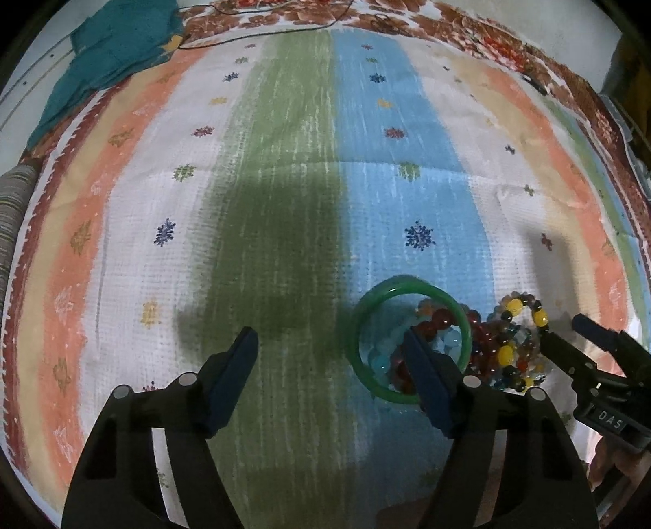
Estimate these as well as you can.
Pick the nearer of the spot at (226, 452) and the spot at (288, 68). Answer: the spot at (226, 452)
Pick the nearer of the spot at (276, 324) and the spot at (378, 203). Answer: the spot at (276, 324)
Depth to the spot at (200, 280), please. Answer: approx. 5.8 inches
In three-dimensional space, how far apart are the spot at (276, 324) and the spot at (278, 316)? Answer: approx. 0.2 inches
